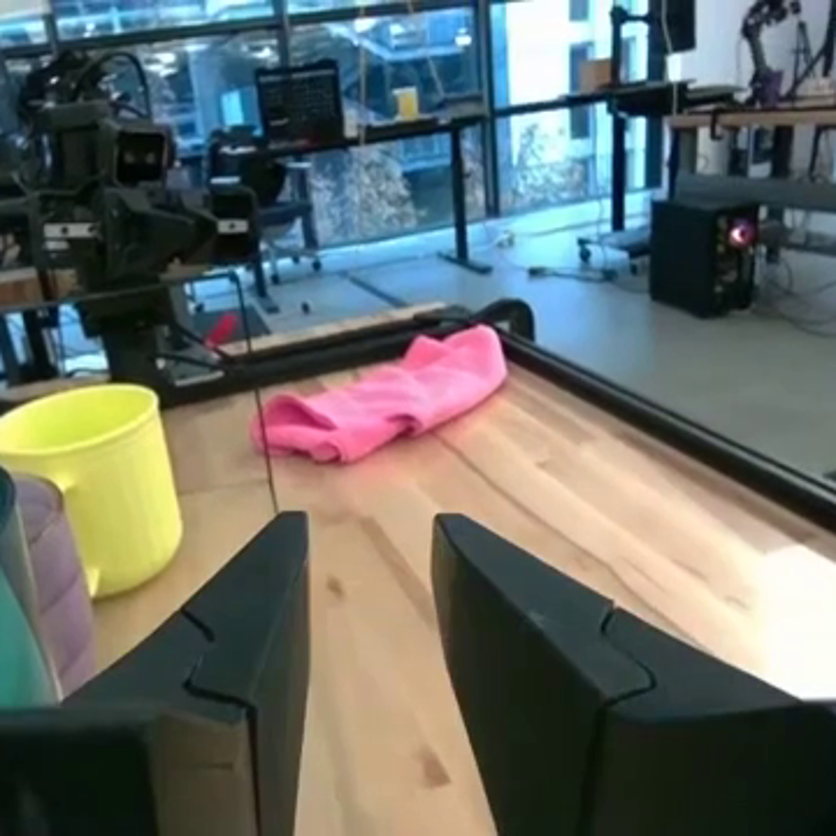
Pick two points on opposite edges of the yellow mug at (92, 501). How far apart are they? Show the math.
Real size ≈ 10.9 cm
Edges: (64, 394), (117, 591)
Size in the image = sqrt((117 - 64)^2 + (591 - 394)^2) = 204 px
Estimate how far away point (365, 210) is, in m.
4.54
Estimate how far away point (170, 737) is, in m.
0.04
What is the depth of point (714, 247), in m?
3.27
